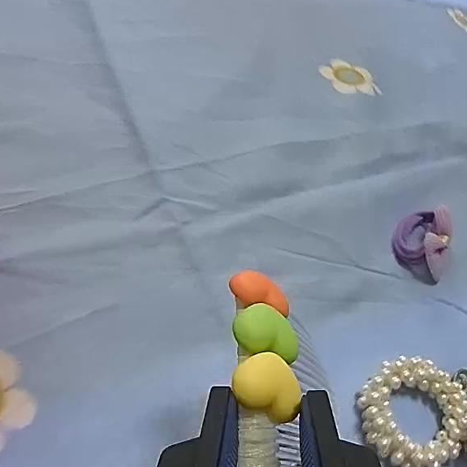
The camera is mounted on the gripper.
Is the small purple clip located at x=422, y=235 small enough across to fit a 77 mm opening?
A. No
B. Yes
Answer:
B.
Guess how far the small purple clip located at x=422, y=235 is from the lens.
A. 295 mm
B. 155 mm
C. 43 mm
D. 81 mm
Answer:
A.
